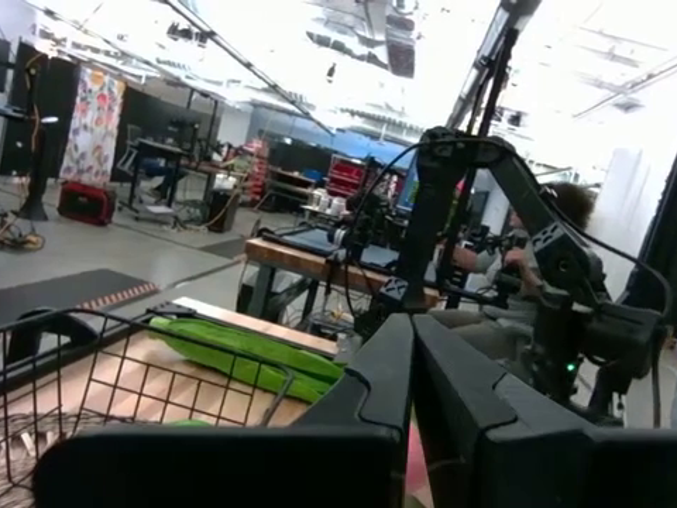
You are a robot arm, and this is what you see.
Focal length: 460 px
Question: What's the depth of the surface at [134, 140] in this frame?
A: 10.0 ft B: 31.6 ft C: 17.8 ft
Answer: C

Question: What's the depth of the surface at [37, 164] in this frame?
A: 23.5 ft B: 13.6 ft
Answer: B

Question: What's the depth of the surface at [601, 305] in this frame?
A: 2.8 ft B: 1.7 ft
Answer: B

